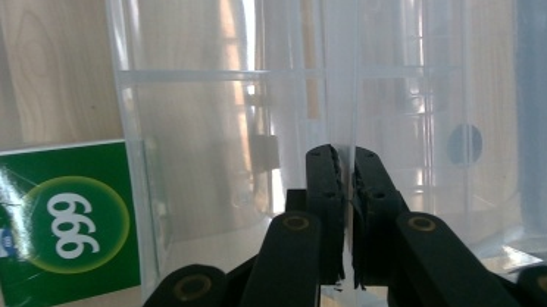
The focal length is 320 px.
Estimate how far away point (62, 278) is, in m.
0.17
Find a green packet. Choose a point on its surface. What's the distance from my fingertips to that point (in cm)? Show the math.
Where the fingertips would meet: pixel (336, 169), depth ≈ 11.2 cm
Green packet: pixel (68, 228), depth ≈ 17.2 cm
Ahead = object depth - fingertip depth = 17.2 - 11.2 = 6.0 cm
Right of the fingertips ≈ -14.0 cm
Down from the fingertips ≈ 3.5 cm
Total distance = √(ahead² + right² + down²) = √(6.0² + (-14.0)² + 3.5²) = 15.6 cm
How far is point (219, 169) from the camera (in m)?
0.26
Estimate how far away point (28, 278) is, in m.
0.17
